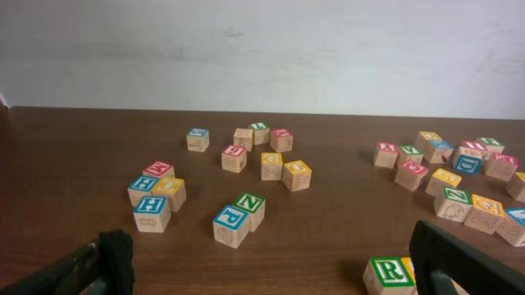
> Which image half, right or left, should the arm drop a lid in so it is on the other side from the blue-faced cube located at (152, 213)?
Right
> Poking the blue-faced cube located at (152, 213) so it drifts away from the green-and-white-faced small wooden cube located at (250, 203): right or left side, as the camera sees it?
Right
